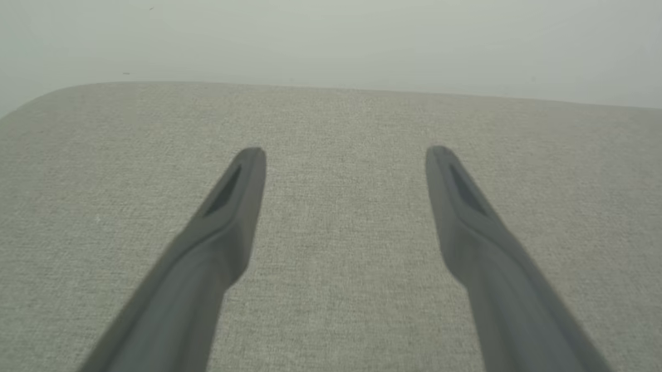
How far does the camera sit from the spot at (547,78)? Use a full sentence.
In camera coordinates, the spot at (547,78) has a depth of 65 centimeters.
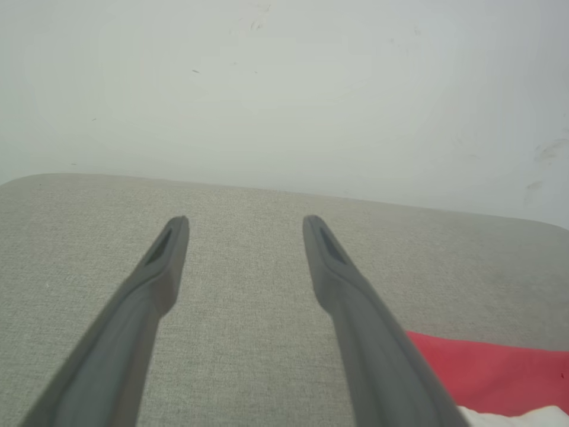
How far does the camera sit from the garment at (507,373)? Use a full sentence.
In camera coordinates, the garment at (507,373) has a depth of 27 centimeters.
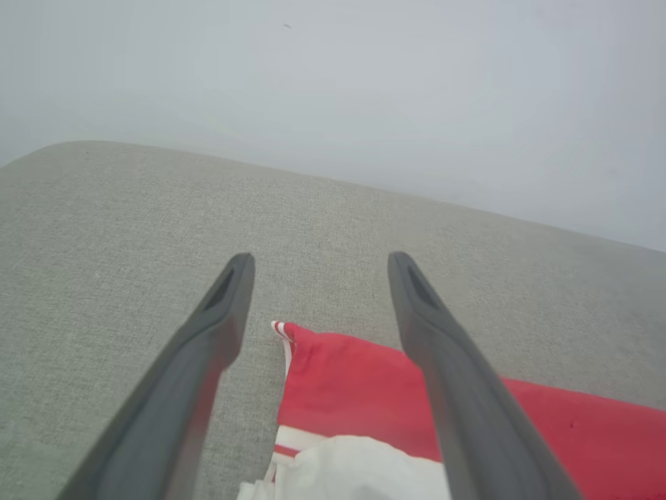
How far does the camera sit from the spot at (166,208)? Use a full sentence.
In camera coordinates, the spot at (166,208) has a depth of 35 centimeters.
